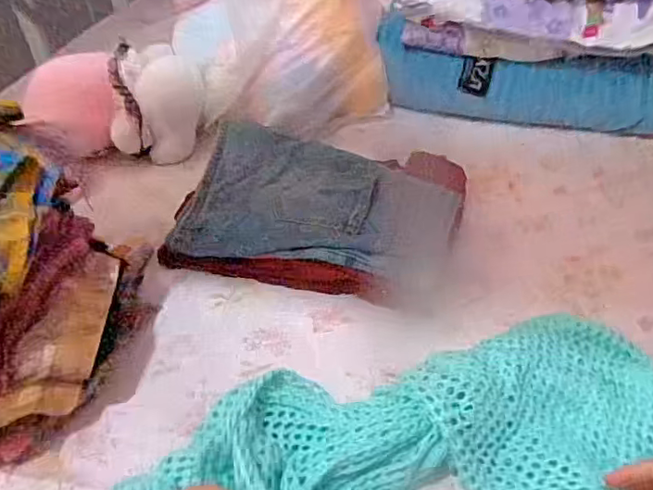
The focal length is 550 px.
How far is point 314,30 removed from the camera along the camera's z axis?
852 mm

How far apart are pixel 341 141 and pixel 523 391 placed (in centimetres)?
51.6

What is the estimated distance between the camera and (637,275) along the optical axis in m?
0.666

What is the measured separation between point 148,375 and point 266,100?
0.460 m

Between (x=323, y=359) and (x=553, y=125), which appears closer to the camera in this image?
(x=323, y=359)

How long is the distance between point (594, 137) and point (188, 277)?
26.43 inches

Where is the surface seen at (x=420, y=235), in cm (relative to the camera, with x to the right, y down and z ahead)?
(11.7, -1.1, 66.6)

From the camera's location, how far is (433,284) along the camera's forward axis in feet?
2.104

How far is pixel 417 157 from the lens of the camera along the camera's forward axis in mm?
800

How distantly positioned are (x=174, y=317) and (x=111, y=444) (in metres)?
0.163

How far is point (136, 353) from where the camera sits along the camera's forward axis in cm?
62.9

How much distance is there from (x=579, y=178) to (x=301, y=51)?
46.6 centimetres

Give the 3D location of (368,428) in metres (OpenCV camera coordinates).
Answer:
(0.038, 0.165, 0.483)

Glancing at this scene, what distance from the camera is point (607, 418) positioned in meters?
0.499

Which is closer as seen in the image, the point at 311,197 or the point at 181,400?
the point at 181,400

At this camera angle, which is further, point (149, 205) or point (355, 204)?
point (149, 205)

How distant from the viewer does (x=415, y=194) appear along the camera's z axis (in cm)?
70.4

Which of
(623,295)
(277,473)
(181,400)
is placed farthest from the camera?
(623,295)

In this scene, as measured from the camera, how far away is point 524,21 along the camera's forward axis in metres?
0.831

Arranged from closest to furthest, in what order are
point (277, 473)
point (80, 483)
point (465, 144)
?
point (277, 473), point (80, 483), point (465, 144)

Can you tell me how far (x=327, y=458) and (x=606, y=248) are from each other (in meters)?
0.475

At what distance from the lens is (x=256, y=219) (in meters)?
0.691

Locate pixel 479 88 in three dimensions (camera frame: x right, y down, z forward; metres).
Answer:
(0.255, -0.260, 0.906)
